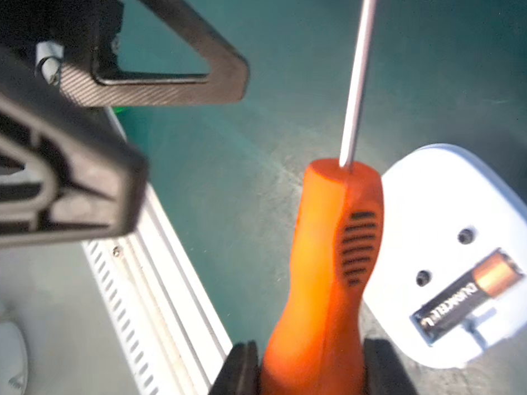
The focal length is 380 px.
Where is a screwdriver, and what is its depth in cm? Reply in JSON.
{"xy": [322, 290], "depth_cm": 7.6}
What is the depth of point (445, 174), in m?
0.189
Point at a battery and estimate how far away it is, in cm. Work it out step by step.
Position in the image: (468, 295)
Endpoints: (419, 329), (513, 261)
Span in the image = √((513 - 419)² + (329 - 261)²) = 116 px
Real span ≈ 5.5 cm
Depth = focal length · real span / span in the image = 380 · 5.5 / 116 = 18.0 cm
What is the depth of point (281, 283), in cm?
28.0
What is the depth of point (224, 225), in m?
0.312
